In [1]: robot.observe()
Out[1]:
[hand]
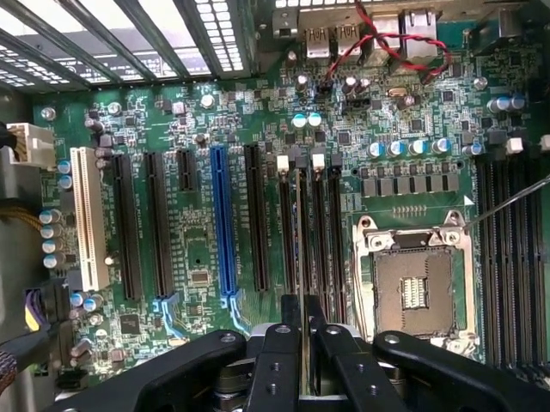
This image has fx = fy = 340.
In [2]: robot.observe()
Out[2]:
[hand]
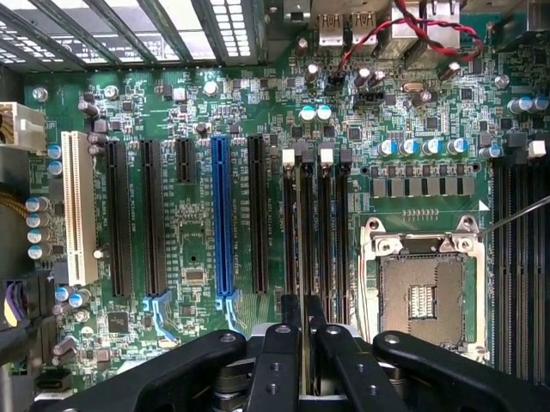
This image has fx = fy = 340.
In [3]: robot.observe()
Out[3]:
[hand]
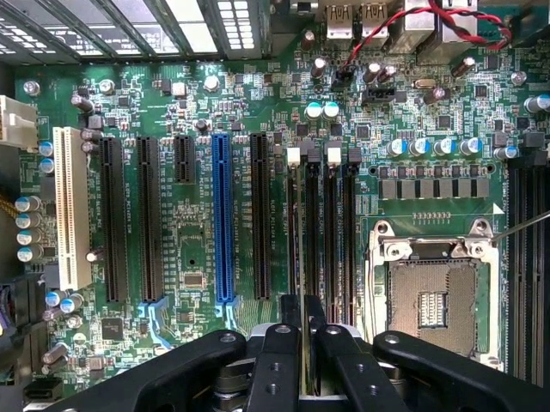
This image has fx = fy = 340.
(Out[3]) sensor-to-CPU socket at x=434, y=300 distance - 19.0 centimeters
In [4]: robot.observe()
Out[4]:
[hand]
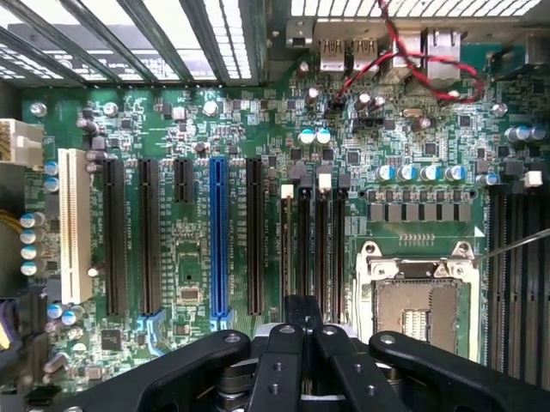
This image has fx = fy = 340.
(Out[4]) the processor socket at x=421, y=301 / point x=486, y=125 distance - 11.2 centimeters
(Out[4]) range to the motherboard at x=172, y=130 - 19.8 centimeters
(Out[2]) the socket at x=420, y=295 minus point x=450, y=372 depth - 11.5 centimeters
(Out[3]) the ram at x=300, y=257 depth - 18.3 centimeters
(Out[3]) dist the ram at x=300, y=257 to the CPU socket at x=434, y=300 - 8.1 centimeters
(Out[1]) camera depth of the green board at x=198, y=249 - 21.5 centimeters
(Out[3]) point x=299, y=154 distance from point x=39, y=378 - 19.6 centimeters
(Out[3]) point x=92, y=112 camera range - 18.8 centimeters
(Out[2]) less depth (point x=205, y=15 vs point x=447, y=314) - point x=205, y=15
